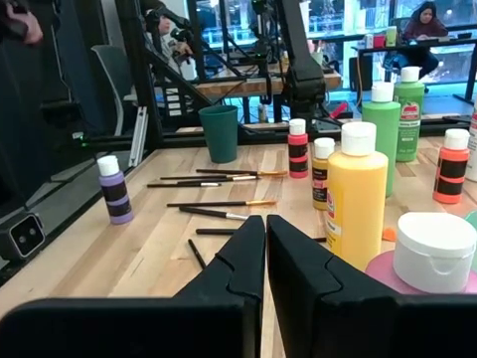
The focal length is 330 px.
> Suppose the purple bottle seen at (112, 177) and the tall yellow bottle seen at (357, 164) swapped positions. From the camera's view, which side of the tall yellow bottle seen at (357, 164) would the purple bottle seen at (112, 177) sit on, left or right?
right
> Making a collage where they overlap and the real depth order is kept, which of the tall yellow bottle seen at (357, 164) or the purple bottle seen at (112, 177) goes in front?
the tall yellow bottle
> If a sheet slid horizontally across the camera's lens and covered the tall yellow bottle seen at (357, 164) before the purple bottle seen at (112, 177), which side did it come in from, right or left?
right
